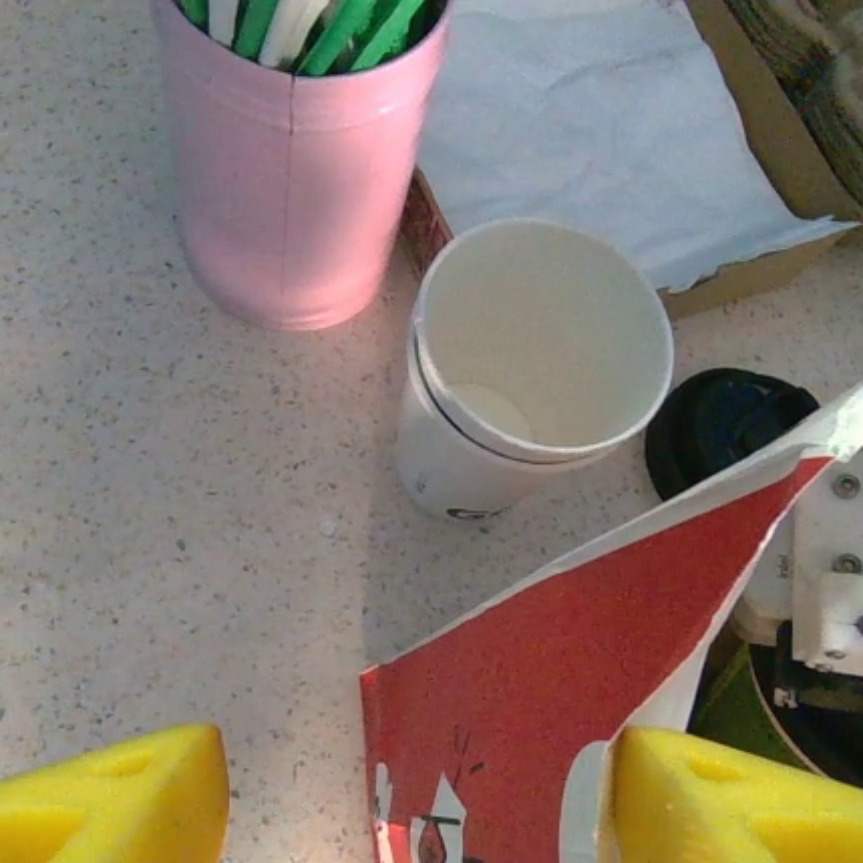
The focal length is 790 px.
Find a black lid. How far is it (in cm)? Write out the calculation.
Location: (729, 423)
Endpoints: (644, 458), (783, 381)
Apparent span = √((783 − 644)² + (458 − 381)²) = 159 px
Actual span ≈ 7.7 cm
Distance from the camera = focal length × actual span ÷ apparent span = 790 × 7.7 ÷ 159 = 38.3 cm
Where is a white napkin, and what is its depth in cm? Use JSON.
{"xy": [588, 111], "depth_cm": 42.2}
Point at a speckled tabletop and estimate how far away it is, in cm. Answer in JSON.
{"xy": [5, 463], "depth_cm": 33.8}
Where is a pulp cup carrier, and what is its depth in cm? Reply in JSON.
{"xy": [849, 101], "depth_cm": 40.1}
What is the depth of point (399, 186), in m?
0.320
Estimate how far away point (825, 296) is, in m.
0.449
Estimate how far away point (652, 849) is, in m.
0.080
